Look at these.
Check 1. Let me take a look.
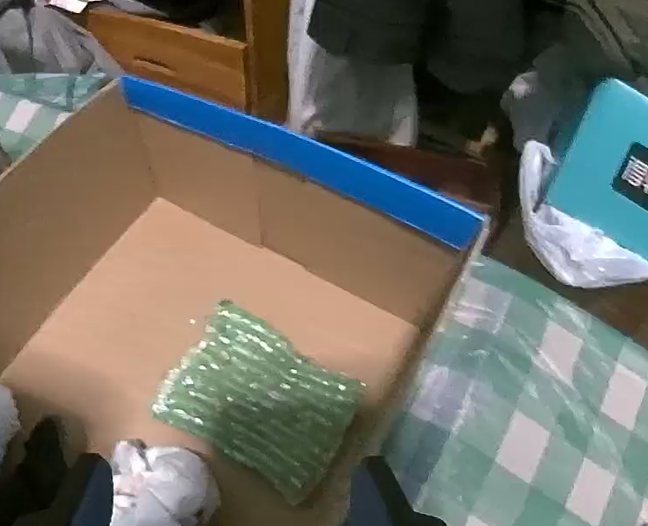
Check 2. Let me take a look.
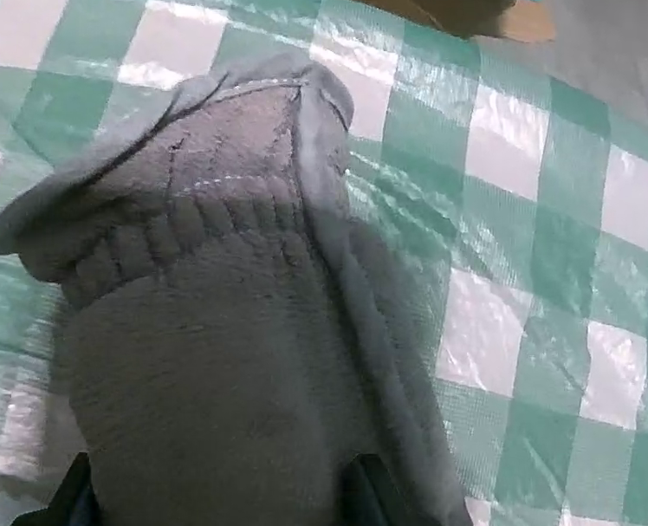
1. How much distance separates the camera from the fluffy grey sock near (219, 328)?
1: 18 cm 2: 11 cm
2: 11 cm
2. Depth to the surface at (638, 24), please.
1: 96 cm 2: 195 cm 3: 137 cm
1: 96 cm
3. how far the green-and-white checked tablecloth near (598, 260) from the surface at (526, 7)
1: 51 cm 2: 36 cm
2: 36 cm
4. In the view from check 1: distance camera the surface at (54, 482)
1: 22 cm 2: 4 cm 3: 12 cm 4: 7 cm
1: 22 cm
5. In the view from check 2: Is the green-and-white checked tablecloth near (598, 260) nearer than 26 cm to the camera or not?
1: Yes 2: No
1: Yes
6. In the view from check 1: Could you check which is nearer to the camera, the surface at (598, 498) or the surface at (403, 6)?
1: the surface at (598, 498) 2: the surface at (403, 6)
1: the surface at (598, 498)
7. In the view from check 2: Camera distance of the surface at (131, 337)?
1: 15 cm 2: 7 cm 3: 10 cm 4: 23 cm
3: 10 cm
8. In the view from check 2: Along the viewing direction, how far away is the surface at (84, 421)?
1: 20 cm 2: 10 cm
2: 10 cm
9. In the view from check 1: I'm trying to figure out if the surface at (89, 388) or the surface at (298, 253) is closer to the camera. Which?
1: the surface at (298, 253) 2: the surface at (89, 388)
2: the surface at (89, 388)
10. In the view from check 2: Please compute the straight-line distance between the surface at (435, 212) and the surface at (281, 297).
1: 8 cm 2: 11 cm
1: 8 cm
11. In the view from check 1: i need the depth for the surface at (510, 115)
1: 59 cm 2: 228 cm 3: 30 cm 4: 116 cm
1: 59 cm
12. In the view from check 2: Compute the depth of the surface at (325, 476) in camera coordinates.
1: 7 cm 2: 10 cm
2: 10 cm
